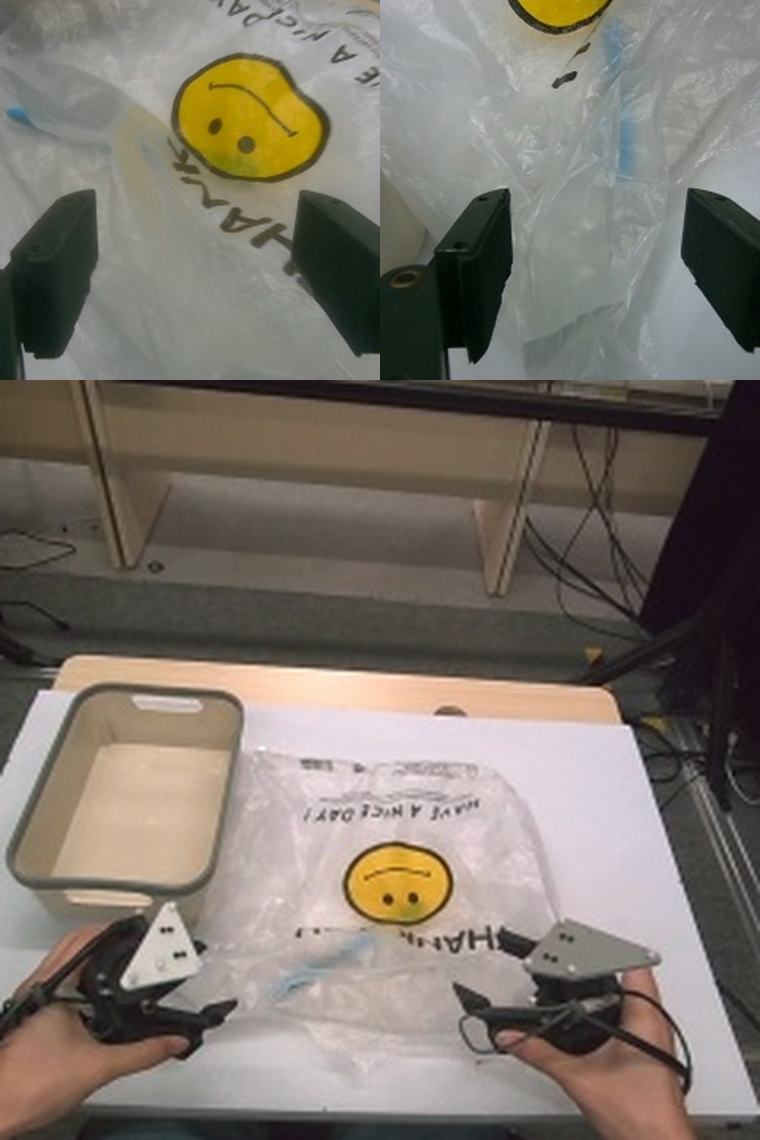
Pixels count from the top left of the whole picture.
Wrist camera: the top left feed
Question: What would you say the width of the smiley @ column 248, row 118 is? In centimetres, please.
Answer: I'd say 8.1 cm.

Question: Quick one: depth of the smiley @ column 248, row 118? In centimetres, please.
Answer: Its depth is about 22.9 cm.

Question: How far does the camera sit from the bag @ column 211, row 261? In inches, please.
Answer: About 7.7 in from the camera.

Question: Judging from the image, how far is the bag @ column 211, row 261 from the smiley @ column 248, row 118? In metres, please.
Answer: Looks like 0.100 m.

